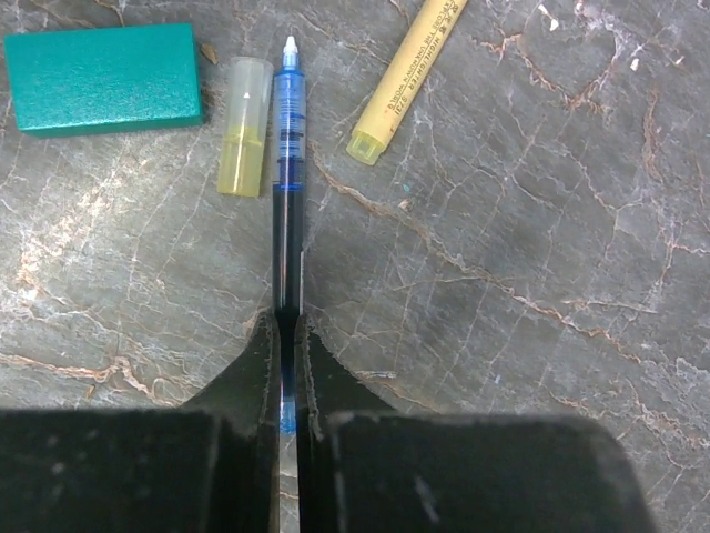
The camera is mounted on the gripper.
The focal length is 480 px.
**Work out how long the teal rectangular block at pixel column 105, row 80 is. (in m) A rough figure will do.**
approx. 0.05 m

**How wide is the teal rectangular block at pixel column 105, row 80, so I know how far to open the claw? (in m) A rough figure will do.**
approx. 0.03 m

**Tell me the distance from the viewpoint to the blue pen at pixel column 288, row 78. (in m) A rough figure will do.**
approx. 0.14 m

